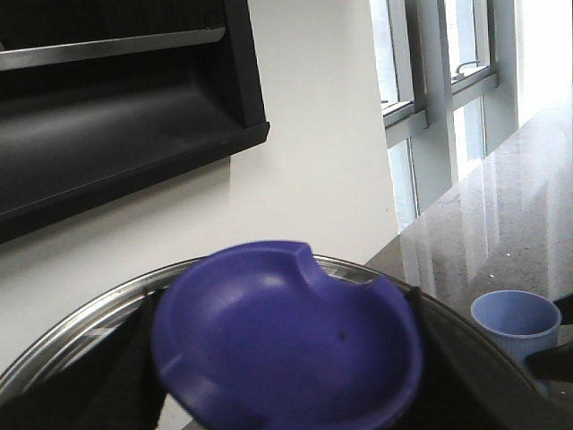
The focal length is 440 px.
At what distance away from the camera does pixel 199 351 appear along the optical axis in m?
0.088

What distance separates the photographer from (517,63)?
2272mm

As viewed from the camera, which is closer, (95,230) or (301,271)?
(301,271)

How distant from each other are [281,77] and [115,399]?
572 mm

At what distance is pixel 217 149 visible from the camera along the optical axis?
0.461 meters

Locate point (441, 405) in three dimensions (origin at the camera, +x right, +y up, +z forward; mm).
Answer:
(27, -37, 79)

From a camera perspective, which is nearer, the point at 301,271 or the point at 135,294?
the point at 301,271

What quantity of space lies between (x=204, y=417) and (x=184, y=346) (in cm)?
1.4

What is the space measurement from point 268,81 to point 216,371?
539 millimetres

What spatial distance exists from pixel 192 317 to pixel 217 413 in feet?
0.071

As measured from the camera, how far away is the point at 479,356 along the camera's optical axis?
79mm

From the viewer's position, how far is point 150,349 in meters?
0.087

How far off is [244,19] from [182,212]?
8.77 inches

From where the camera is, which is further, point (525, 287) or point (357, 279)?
point (525, 287)

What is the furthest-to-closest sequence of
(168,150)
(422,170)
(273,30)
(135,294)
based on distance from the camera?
1. (422,170)
2. (273,30)
3. (168,150)
4. (135,294)

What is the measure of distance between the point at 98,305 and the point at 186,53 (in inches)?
14.20

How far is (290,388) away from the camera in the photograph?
0.085 meters

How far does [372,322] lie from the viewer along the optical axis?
0.307 feet

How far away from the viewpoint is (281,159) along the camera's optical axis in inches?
24.71

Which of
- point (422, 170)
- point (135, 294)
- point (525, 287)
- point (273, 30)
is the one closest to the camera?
point (135, 294)

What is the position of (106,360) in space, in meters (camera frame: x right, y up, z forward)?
(-0.031, -0.028, 0.077)

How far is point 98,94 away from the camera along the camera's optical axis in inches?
16.00

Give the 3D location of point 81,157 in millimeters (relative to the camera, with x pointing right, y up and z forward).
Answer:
(-173, 34, 376)
